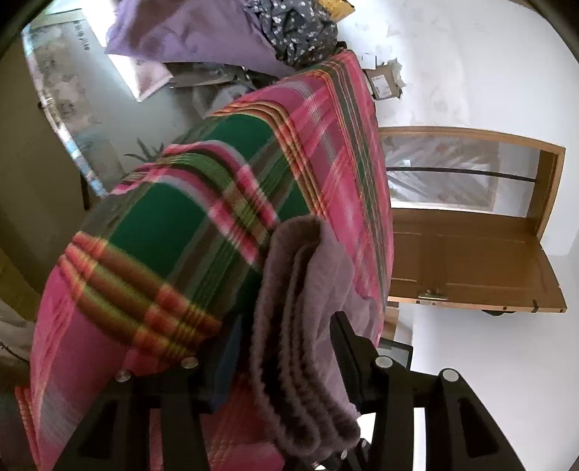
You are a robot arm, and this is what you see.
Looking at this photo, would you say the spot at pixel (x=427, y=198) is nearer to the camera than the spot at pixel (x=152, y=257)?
Nope
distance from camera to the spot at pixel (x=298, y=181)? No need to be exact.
Approximately 18cm
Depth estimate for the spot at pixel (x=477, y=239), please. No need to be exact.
Approximately 133cm
